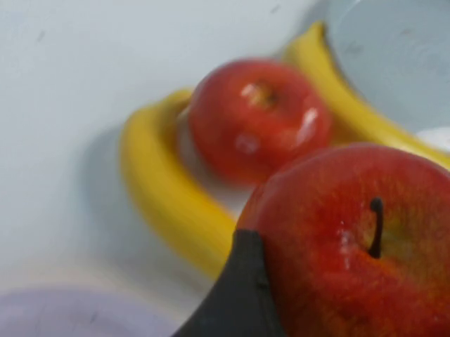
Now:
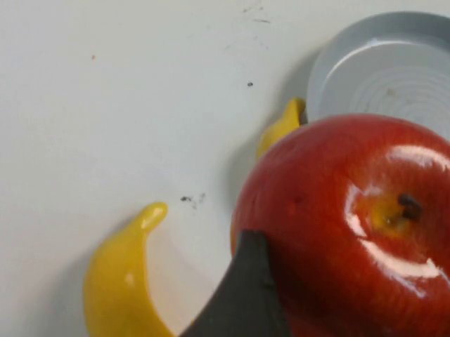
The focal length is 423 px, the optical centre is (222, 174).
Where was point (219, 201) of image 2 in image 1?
hidden
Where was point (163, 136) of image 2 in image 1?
[190, 46]
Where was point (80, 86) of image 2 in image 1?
out of view
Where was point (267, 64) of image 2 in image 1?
out of view
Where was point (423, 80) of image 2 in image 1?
[438, 25]
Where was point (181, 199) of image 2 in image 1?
hidden
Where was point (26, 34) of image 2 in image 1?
out of view
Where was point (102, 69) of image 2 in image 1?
out of view
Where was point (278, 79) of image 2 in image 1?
[302, 9]
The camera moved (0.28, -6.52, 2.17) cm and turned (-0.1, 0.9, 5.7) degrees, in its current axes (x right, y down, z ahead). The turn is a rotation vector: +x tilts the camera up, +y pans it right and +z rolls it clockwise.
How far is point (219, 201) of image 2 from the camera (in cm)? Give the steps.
Match in image 1: hidden, so can't triangulate
Depth: about 27.5 cm
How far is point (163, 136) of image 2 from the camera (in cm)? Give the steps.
Match in image 1: (190, 46)
Lens distortion: small
Corrected for the turn = (190, 46) rotated by (0.1, -0.9, -5.7) degrees = (171, 49)
Parallax in y = 49 - 136 = -87 px
Pixels from centre = 49 - 174 = -125 px
Depth = (focal length * move down - pixels from centre * move ahead) / parallax = (423 * (-6.52) - (-125) * 2.17) / (-87) = (-2757.96 - (-271.25)) / (-87) = -2486.71 / (-87) = 28.6 cm
